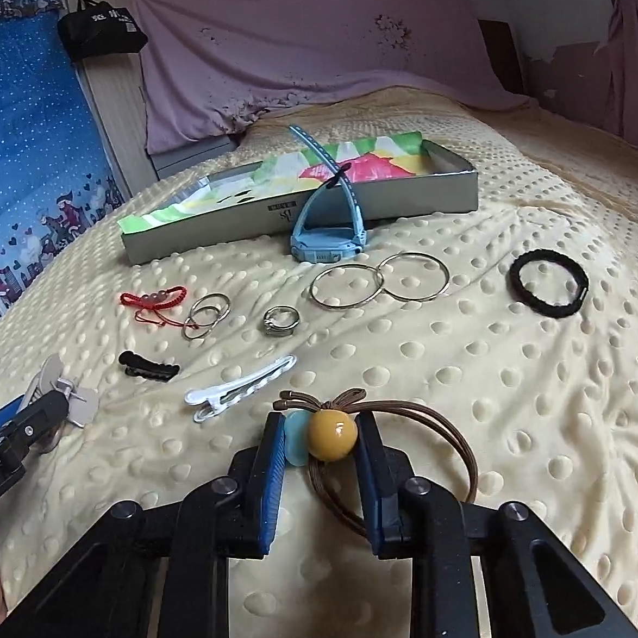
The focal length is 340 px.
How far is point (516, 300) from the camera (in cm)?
16.0
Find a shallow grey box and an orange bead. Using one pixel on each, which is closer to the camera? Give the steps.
Shallow grey box: pixel (450, 189), depth ~ 23.1 cm
Orange bead: pixel (332, 432), depth ~ 10.4 cm
Compare the depths: 10.4 < 23.1
Closer: orange bead
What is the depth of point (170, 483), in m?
0.120
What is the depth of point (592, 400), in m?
0.108
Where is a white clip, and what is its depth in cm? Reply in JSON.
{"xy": [214, 401], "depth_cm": 14.9}
